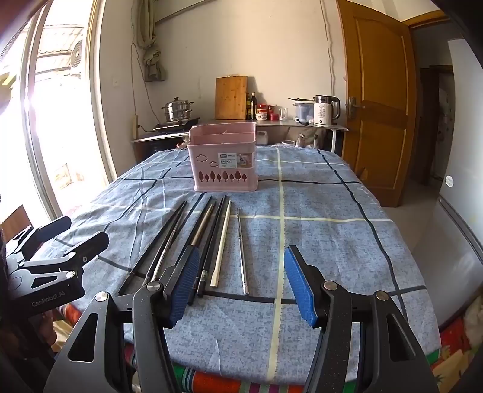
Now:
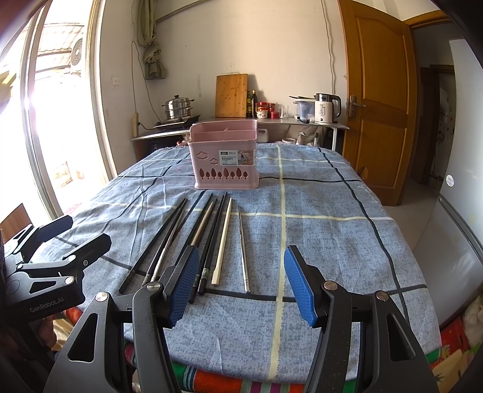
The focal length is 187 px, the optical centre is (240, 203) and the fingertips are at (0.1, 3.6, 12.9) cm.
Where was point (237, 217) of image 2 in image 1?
[236, 219]
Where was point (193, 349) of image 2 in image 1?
[192, 350]
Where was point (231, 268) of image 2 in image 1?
[230, 270]
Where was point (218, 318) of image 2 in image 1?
[216, 319]
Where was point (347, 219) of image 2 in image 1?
[346, 221]
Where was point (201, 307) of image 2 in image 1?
[200, 309]
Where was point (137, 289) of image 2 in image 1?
[137, 289]
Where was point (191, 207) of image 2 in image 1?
[190, 209]
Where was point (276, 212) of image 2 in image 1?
[275, 214]
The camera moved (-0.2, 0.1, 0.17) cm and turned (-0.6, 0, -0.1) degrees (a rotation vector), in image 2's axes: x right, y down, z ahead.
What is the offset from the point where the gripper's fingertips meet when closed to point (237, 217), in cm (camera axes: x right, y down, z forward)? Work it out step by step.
Match in image 1: (236, 219)
Lens distortion: small
Corrected for the turn = (236, 219) rotated by (0.6, 0, 0.1) degrees = (236, 217)
Shift in x = 236 − 237 = -1 px, too small to triangulate
Depth ≈ 31.9 cm
Right of the camera ≈ -0.4 cm
Down from the camera ≈ 2.5 cm
Offset = (right, down, depth) − fingertips = (-0.4, 2.5, 31.9) − (0.1, 3.6, 12.9) = (-0.5, -1.1, 19.0) cm
Is that point where the fingertips would close? no
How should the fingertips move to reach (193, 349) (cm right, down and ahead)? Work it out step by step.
Match in image 1: (192, 350)
Lens distortion: too large to triangulate
Depth ≈ 13.4 cm
Right of the camera ≈ -4.5 cm
Down from the camera ≈ 14.1 cm
Offset = (right, down, depth) − fingertips = (-4.5, 14.1, 13.4) − (0.1, 3.6, 12.9) = (-4.6, 10.5, 0.5) cm
Is that point where the fingertips would close? no
